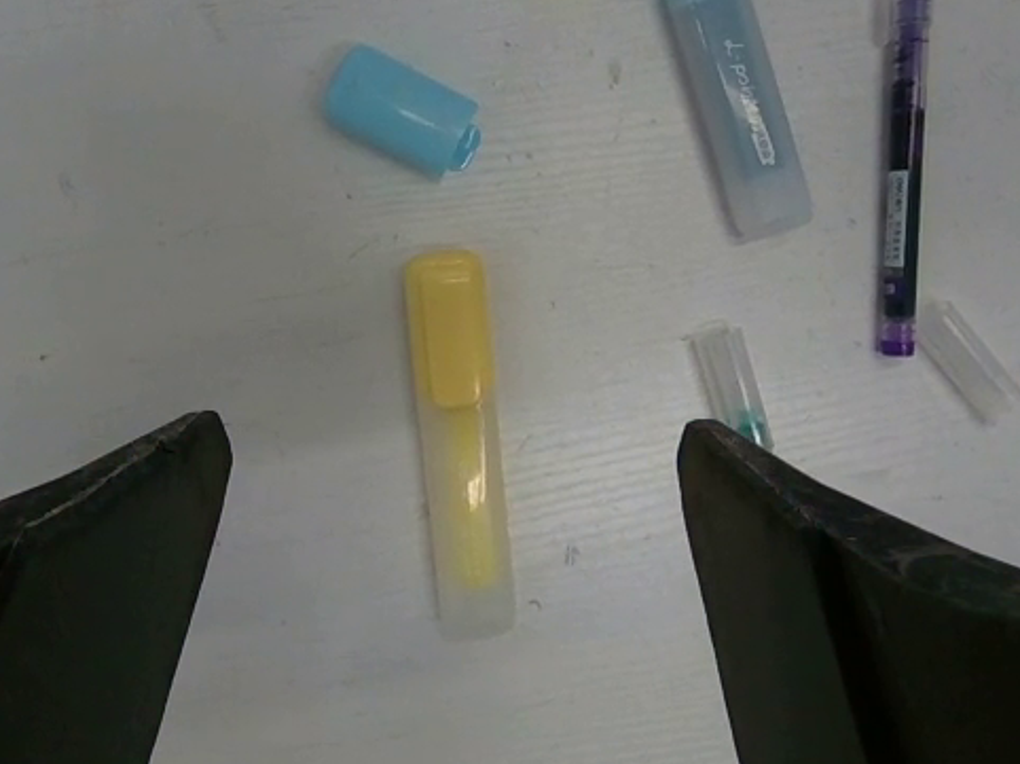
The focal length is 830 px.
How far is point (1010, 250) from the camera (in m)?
0.267
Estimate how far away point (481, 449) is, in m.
0.251
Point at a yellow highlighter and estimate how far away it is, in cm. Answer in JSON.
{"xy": [445, 282], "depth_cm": 24.2}
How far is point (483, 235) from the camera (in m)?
0.254
